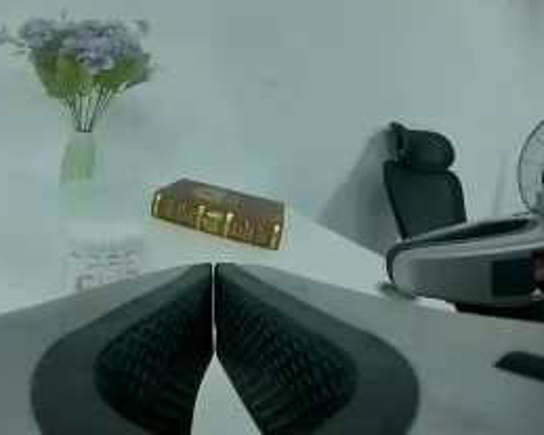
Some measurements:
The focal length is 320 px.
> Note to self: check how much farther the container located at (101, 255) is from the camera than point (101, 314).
7.4 inches
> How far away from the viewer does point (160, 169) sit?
28.5 inches
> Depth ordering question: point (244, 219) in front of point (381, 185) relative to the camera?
Yep
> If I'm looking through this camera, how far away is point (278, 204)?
25.9 inches
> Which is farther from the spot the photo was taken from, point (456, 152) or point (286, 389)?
Point (456, 152)
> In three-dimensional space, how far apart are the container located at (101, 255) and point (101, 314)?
8.5 inches
